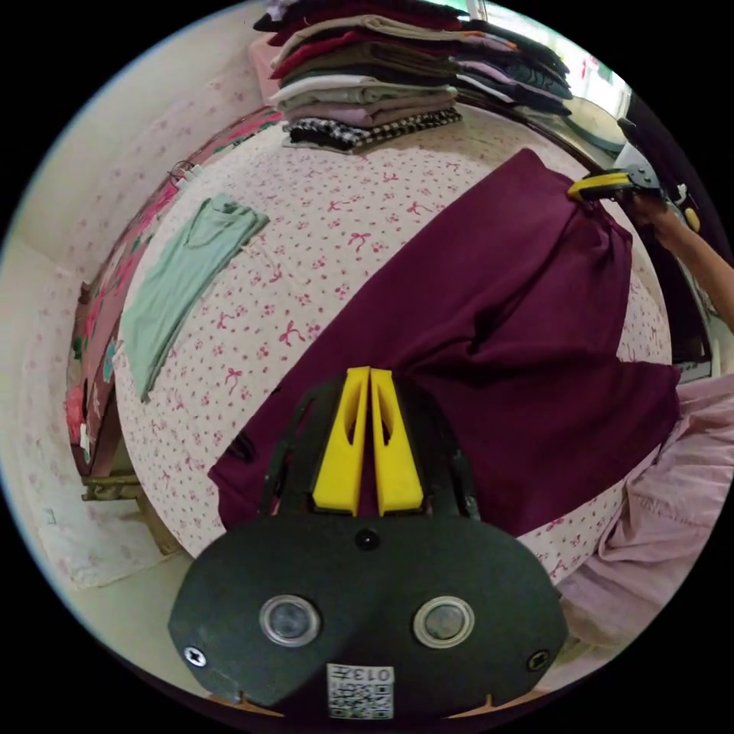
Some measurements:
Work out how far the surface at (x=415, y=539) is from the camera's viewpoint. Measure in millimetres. 45 mm
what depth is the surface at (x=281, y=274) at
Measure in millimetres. 221 mm
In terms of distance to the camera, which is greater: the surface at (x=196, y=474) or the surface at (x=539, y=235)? the surface at (x=196, y=474)
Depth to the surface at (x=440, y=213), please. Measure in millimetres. 191 mm
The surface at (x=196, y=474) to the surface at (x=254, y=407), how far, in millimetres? 135 mm
